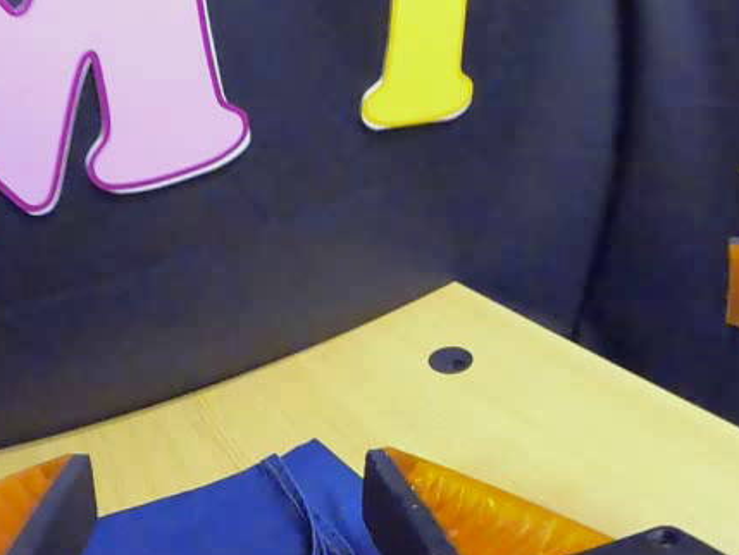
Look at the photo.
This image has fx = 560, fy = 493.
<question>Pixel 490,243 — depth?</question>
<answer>about 29.1 in</answer>
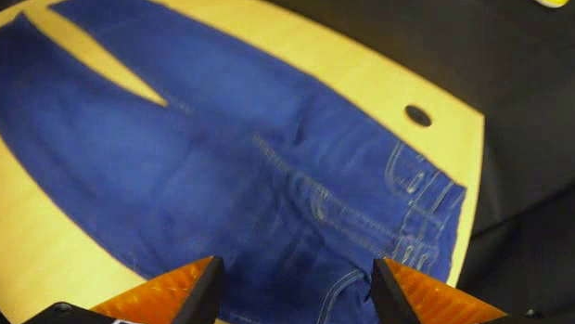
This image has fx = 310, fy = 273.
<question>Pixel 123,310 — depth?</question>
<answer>about 3.3 in</answer>
